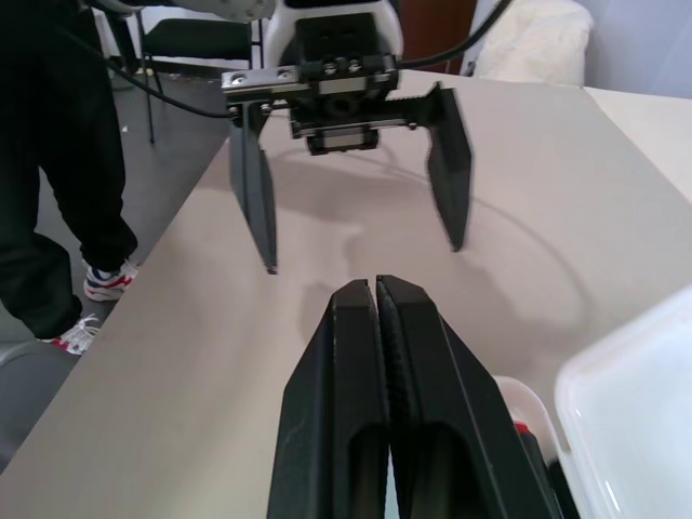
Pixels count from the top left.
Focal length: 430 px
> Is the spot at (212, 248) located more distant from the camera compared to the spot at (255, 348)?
Yes.
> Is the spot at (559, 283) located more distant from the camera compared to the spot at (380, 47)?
Yes.
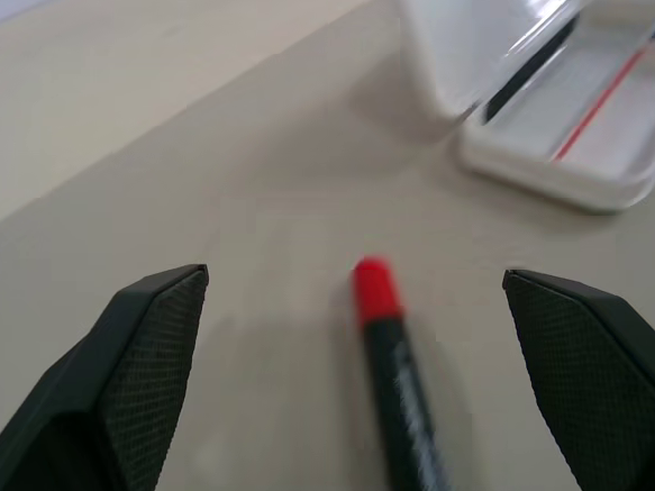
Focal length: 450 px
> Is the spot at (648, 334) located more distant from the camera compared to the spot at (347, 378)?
No.
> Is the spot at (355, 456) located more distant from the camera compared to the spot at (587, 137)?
No.
